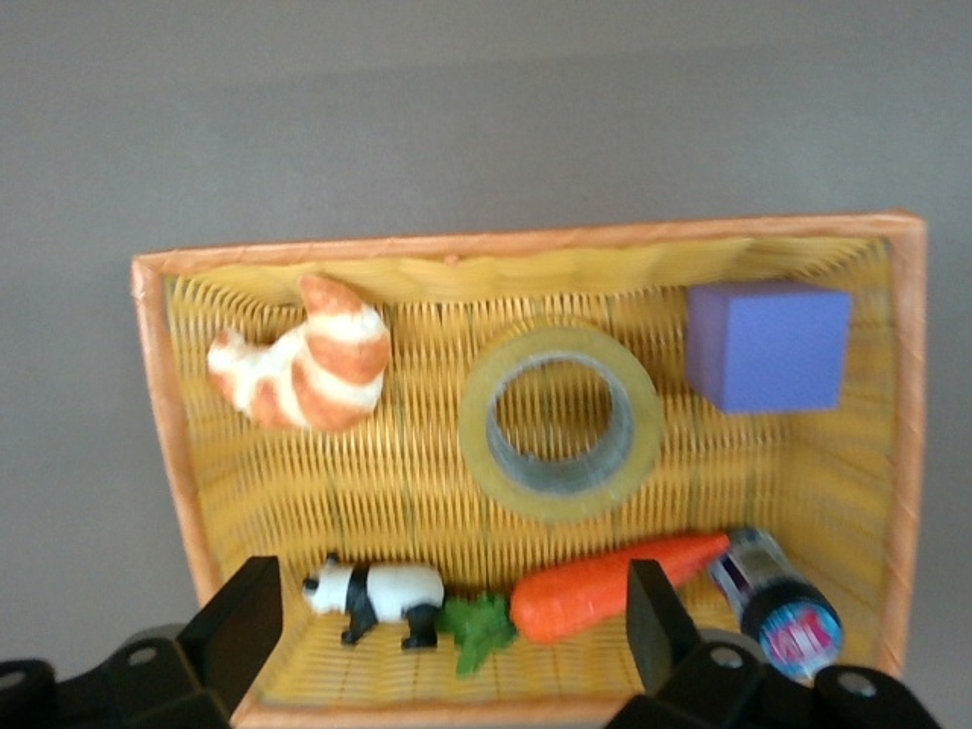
Prompt: If the tape and the purple block at (767, 340) got mixed up and traded places, where would the purple block at (767, 340) sit relative to the tape afterward, left or right?
Response: left

Prompt: From the camera's view, which side of the purple block at (767, 340) faces away from the tape, right or left, so a sideways reach there won't hit the tape?
Response: right

